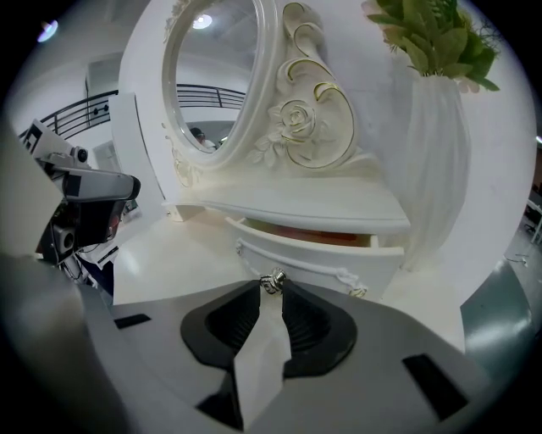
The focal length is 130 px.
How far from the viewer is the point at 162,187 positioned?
90.6 centimetres

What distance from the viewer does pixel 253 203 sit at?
168 millimetres

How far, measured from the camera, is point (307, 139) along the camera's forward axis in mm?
176

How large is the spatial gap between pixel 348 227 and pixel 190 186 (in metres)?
0.574

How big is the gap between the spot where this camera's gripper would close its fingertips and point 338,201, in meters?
0.104

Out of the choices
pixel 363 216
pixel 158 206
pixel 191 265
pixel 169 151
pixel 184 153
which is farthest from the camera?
pixel 158 206

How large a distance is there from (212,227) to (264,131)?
0.882ft

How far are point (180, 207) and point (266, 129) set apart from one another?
1.290 feet

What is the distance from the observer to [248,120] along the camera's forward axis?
20.6cm

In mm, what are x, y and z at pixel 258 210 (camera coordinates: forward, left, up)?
(142, 14, 8)

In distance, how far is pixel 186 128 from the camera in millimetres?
375

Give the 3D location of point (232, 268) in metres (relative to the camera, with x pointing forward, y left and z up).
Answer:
(0.203, 0.066, -0.085)

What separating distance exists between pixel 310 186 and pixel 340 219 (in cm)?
10.1

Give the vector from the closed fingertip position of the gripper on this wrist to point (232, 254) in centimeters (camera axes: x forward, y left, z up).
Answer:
(12.3, 6.6, -1.7)

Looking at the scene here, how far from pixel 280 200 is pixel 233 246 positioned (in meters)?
0.151

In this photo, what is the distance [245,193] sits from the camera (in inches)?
8.68

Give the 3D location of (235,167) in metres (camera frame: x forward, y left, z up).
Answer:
(0.299, 0.088, 0.124)

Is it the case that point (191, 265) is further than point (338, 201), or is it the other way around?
point (191, 265)

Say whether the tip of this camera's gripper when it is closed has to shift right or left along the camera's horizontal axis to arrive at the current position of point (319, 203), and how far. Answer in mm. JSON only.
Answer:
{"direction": "right", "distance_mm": 57}

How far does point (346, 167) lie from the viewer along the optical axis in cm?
17.3

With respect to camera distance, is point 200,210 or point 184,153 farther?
point 200,210

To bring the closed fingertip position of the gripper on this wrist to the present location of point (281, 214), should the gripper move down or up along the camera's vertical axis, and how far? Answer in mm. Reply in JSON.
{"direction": "up", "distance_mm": 56}

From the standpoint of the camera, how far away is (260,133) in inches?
8.74

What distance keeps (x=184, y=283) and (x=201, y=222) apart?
23.1 centimetres

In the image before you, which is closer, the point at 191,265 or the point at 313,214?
the point at 313,214

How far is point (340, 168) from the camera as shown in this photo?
17.9cm

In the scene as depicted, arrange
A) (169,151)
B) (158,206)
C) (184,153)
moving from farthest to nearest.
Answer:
(158,206), (169,151), (184,153)
